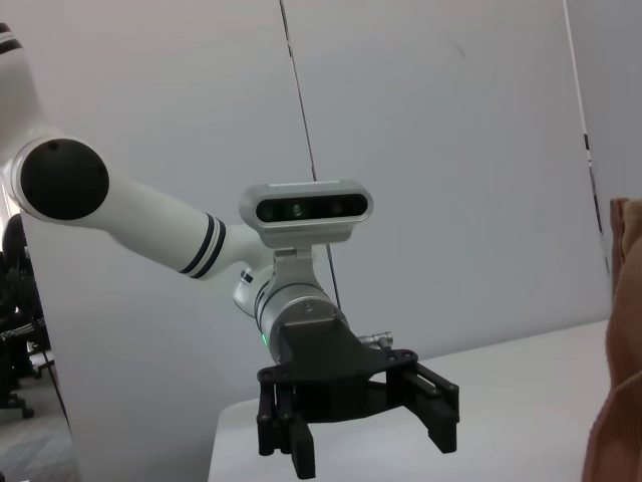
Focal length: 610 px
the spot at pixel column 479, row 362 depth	0.81 m
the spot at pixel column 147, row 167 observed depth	0.82 m
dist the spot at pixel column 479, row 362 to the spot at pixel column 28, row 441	2.85 m
